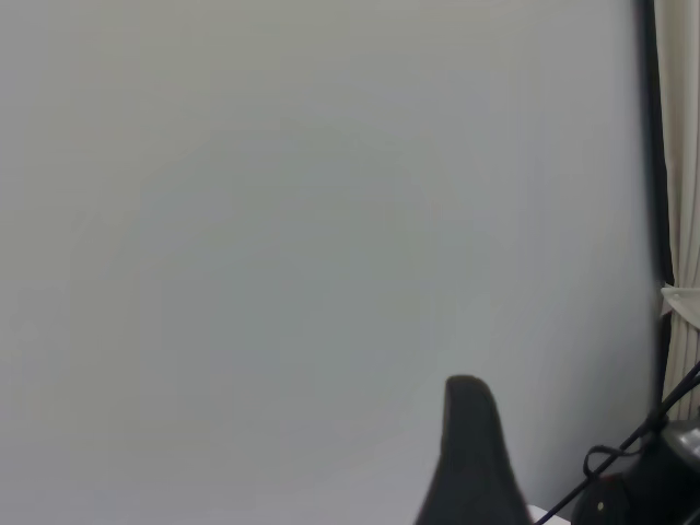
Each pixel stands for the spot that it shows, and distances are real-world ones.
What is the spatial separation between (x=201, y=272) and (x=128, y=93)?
0.171 meters

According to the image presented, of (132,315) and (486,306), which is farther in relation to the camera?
(486,306)

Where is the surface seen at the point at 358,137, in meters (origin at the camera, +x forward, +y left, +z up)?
(0.680, -0.001, 0.136)

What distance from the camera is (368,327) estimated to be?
76.0 centimetres

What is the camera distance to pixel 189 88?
0.569m

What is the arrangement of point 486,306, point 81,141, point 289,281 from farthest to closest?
point 486,306, point 289,281, point 81,141

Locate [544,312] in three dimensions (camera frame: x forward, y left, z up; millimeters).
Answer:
(937, -260, -58)

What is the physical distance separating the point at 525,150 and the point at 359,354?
1.056ft

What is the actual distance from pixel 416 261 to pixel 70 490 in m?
0.421

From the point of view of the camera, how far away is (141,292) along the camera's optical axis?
1.965 feet

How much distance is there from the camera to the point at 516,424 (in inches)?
38.82

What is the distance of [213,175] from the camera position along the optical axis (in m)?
0.604

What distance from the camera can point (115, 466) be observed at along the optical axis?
0.633 meters

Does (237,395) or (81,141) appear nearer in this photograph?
(81,141)

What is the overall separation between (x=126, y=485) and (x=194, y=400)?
0.098m

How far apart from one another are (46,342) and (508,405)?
627 mm

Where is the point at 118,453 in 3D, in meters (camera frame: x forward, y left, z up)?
(0.632, 0.223, -0.171)

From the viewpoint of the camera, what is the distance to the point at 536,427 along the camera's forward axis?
3.340 ft

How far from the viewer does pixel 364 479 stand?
0.820 m

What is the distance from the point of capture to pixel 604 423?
3.717 feet

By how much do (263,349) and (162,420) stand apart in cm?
11.7

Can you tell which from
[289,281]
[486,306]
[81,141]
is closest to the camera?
[81,141]

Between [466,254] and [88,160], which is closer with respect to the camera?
[88,160]
